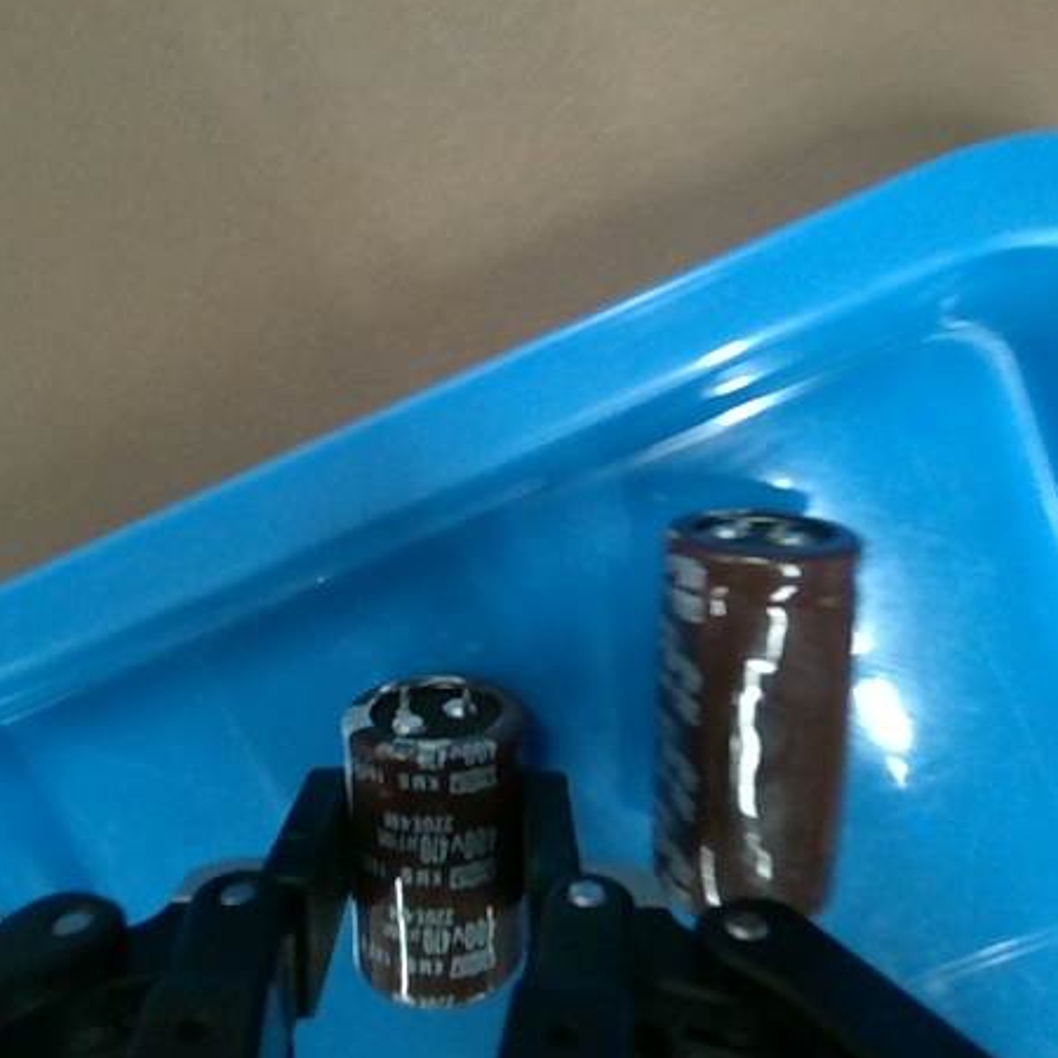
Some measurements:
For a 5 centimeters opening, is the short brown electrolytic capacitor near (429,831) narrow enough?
yes

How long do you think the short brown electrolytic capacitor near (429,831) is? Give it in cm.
around 5.0 centimeters

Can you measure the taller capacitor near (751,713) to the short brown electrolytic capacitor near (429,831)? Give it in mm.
around 50 millimeters

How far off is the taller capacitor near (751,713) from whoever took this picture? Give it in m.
around 0.131 meters

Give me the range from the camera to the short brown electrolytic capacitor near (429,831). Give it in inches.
around 5.3 inches

